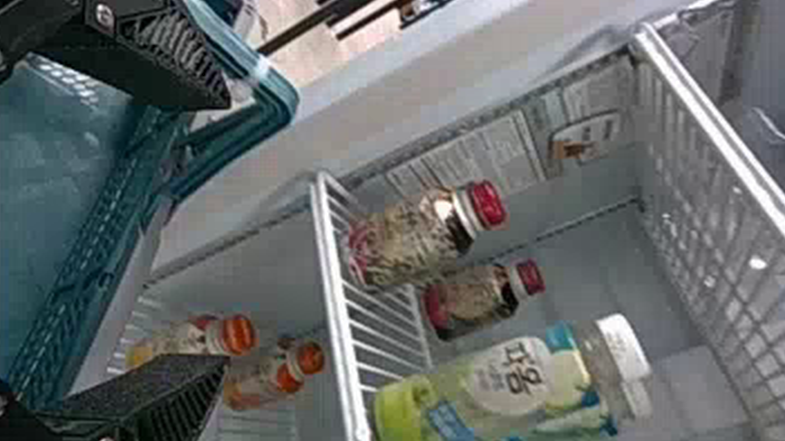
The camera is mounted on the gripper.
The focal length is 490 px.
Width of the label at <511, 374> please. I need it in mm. 48 millimeters.
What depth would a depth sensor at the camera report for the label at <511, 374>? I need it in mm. 301 millimeters.
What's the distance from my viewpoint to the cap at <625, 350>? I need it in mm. 290 millimeters.
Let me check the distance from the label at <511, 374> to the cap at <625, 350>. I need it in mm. 69 millimeters.
